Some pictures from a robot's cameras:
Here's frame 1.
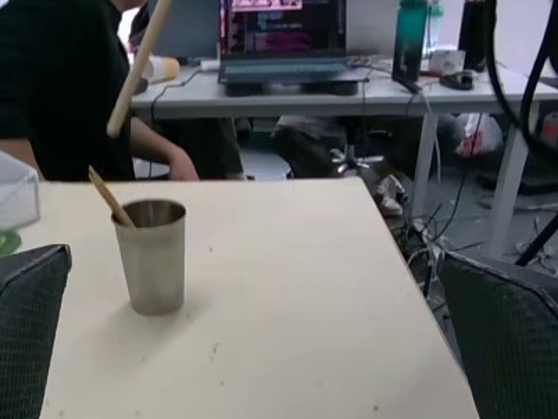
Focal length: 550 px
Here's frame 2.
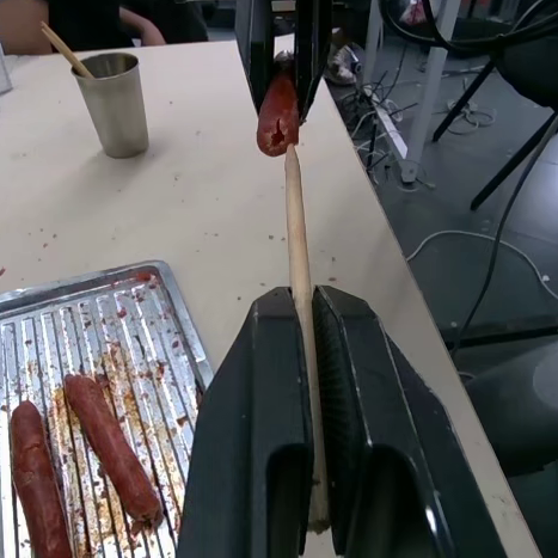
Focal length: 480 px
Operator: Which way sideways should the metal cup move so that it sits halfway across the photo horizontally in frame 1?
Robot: Right.
